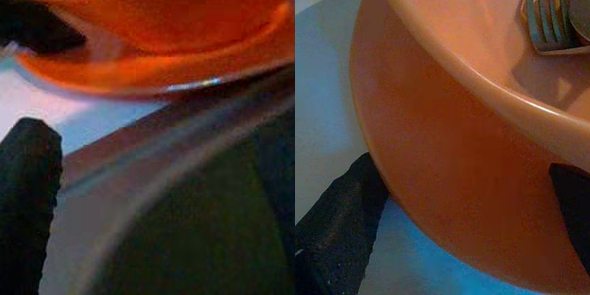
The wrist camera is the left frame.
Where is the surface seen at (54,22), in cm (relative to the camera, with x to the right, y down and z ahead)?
(-5.6, -7.5, 25.6)

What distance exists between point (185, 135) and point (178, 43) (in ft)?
0.198

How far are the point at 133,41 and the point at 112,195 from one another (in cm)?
9.8

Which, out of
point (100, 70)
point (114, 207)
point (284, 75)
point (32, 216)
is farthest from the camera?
point (100, 70)

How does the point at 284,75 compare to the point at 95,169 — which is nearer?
the point at 95,169

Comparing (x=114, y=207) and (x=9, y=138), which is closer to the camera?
(x=9, y=138)

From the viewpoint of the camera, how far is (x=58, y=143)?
103 millimetres

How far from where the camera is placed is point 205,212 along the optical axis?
0.185 metres

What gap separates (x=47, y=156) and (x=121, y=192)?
0.251ft

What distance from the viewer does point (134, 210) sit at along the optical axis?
0.537 feet

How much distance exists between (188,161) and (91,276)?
59 millimetres

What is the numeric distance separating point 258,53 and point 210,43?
0.080 feet

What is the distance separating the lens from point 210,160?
181mm

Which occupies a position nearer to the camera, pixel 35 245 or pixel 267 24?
pixel 35 245

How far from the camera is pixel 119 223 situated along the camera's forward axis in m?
0.159

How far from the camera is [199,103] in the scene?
0.655 feet

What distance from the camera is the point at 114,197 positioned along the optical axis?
165 mm

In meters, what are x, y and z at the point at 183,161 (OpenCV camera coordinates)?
(0.015, 0.005, 0.177)

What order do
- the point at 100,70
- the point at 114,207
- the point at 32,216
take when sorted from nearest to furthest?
the point at 32,216 → the point at 114,207 → the point at 100,70

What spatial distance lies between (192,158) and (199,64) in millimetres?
65

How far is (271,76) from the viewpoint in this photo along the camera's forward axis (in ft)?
0.681

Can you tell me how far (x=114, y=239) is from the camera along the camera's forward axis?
0.156 m

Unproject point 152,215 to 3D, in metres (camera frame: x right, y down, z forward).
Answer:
(0.002, 0.025, 0.168)
